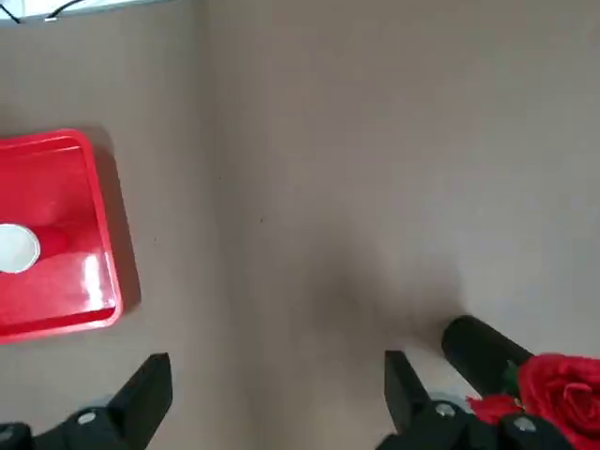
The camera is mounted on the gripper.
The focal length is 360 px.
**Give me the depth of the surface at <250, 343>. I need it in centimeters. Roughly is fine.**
65

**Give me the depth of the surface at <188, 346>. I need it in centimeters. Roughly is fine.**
65

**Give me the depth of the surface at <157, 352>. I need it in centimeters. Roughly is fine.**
65

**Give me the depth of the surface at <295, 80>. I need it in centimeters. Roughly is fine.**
61

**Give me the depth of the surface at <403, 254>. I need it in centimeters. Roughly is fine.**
64

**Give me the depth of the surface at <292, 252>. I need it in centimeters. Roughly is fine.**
63

